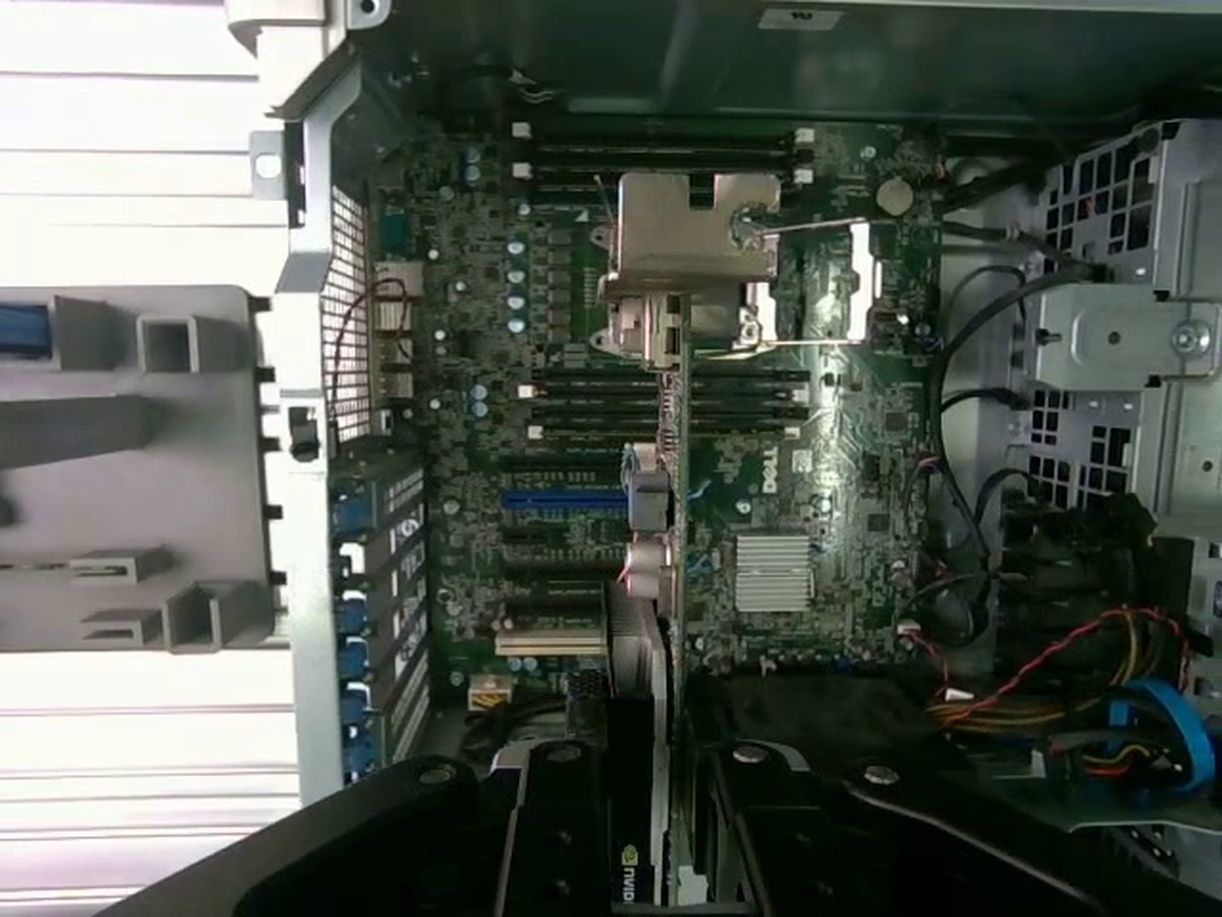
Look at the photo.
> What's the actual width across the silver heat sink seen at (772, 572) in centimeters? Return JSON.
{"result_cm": 4.3}
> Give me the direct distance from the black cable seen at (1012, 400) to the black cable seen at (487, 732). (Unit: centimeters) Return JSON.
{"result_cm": 34.8}
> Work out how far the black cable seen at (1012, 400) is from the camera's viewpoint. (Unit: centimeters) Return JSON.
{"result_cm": 43.4}
